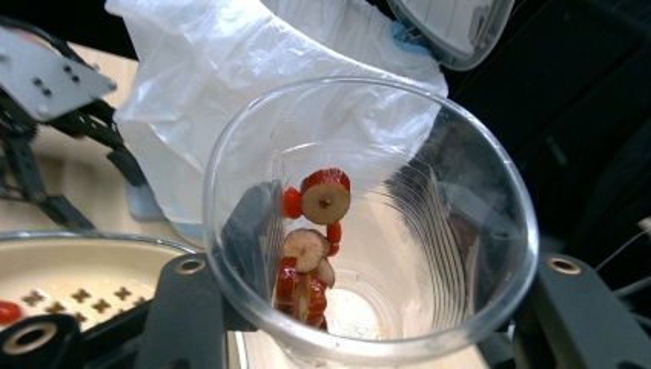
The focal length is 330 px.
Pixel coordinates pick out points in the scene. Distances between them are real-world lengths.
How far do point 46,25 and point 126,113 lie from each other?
47.60 inches

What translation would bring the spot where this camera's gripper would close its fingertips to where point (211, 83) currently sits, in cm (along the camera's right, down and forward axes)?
(-7.9, -7.1, 9.4)

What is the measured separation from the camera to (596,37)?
1.189 metres

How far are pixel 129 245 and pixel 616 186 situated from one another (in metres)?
1.862

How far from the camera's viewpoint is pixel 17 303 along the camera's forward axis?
157mm

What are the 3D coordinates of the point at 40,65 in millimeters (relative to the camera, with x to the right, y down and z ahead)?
(-183, -78, 214)

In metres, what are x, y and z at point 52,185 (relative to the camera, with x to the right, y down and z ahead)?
(-0.251, 0.000, 0.305)

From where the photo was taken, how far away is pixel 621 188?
1.426 metres

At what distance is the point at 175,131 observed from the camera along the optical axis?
23.5 centimetres

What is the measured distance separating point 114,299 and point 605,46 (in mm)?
1614

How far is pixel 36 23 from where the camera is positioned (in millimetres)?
1055

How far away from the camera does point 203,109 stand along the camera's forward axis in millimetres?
223

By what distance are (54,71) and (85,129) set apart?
0.253 feet

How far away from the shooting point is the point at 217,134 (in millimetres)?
230

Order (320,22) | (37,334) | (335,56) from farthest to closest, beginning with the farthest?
(320,22) > (335,56) > (37,334)

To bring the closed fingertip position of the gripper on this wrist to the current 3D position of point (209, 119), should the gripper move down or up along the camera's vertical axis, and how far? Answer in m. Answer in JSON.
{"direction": "up", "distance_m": 0.053}

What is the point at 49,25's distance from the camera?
106.3 cm

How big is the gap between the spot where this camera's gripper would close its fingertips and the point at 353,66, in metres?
0.120

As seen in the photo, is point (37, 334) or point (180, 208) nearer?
point (37, 334)

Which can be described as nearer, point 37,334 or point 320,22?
point 37,334

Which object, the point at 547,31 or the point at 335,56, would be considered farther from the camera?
the point at 547,31

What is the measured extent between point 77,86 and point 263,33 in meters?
0.146

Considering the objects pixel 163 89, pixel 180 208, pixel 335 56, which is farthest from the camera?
pixel 180 208

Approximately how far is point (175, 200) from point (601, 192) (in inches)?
71.65

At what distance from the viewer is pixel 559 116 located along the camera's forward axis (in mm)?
1332

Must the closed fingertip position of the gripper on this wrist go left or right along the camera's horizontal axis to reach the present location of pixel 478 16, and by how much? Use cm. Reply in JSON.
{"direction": "right", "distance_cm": 10.4}

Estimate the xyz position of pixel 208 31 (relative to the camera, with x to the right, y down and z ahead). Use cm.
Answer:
(-6.6, -8.7, 18.7)
